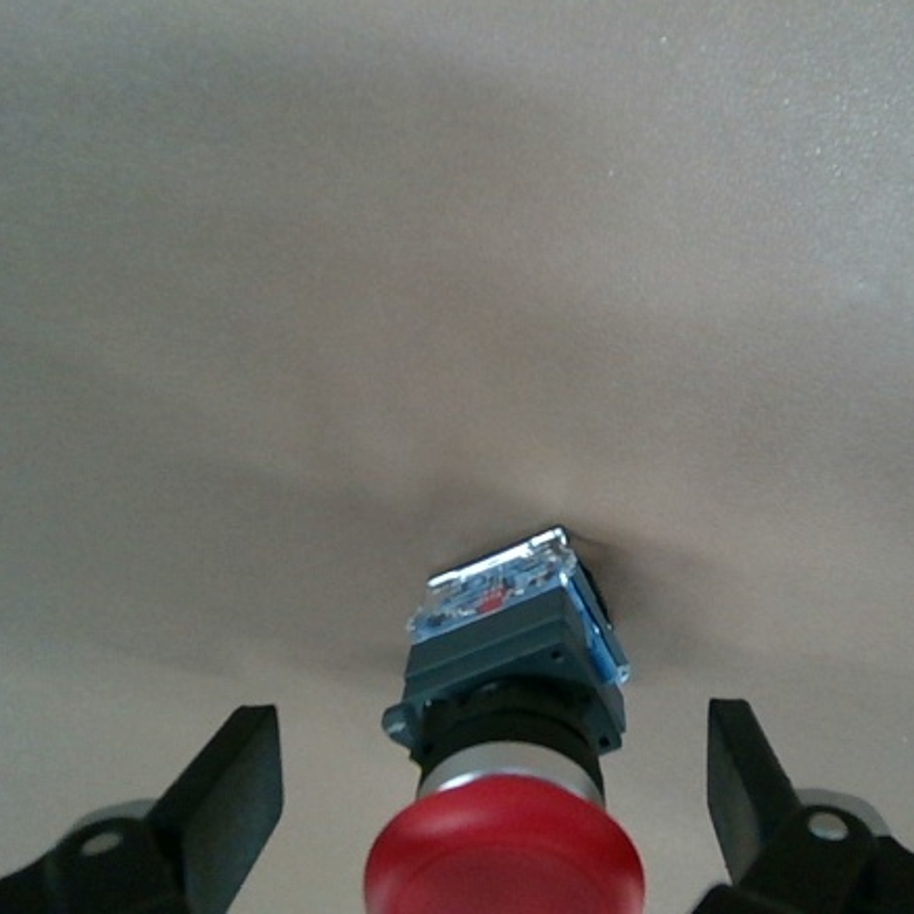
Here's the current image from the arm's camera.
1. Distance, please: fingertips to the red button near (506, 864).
Distance is 5.9cm.
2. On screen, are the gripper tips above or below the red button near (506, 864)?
The gripper tips appear above the red button near (506, 864) in the image.
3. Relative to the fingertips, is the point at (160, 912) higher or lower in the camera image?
In the camera image, the point at (160, 912) appears lower than the fingertips.
